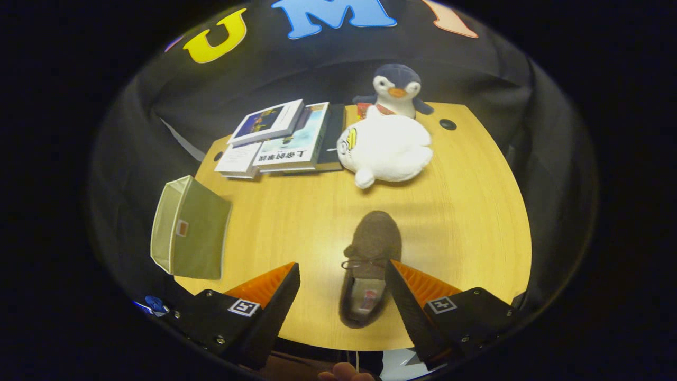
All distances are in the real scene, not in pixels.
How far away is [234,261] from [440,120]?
0.761 metres

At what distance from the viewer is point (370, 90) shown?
495 millimetres

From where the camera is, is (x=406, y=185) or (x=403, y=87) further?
(x=406, y=185)

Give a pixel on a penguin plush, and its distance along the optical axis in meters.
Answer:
(396, 90), 0.263 meters

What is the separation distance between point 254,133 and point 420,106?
0.437 metres

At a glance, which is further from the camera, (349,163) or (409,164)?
(349,163)

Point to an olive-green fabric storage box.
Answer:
[190, 232]

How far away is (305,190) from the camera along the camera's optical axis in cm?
41.1

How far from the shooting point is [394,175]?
30.9 centimetres

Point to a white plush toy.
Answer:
[389, 148]

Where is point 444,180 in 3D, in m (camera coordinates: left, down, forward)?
(-0.228, -0.045, 0.345)

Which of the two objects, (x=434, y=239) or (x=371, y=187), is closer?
(x=434, y=239)

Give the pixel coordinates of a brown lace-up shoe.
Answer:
(370,254)

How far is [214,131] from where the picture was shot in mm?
675

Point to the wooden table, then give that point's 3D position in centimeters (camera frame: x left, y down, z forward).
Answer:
(476, 212), at (-28.2, 3.7, 29.1)

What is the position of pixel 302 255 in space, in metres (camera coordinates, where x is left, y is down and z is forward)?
(0.085, 0.137, 0.332)

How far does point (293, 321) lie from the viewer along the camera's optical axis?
258mm

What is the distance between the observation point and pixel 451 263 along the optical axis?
258 mm

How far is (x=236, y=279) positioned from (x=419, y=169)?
0.506 metres

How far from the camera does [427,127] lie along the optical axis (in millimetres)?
436

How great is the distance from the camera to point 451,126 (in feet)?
1.381

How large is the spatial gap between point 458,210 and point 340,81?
575mm
